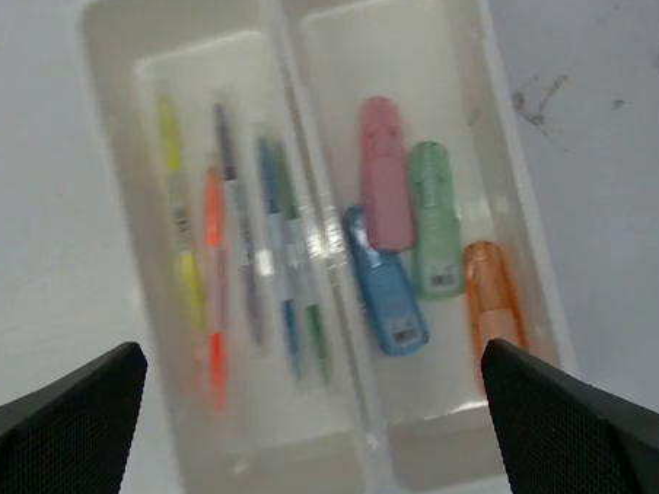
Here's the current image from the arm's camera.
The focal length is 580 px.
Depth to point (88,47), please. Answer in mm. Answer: 290 millimetres.
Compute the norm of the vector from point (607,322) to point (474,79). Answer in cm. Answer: 15.4 centimetres.
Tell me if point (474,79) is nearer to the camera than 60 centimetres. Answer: Yes.
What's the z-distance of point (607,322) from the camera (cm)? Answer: 32.1 centimetres.
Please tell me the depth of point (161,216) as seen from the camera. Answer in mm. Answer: 324 millimetres.
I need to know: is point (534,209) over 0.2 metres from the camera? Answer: Yes.
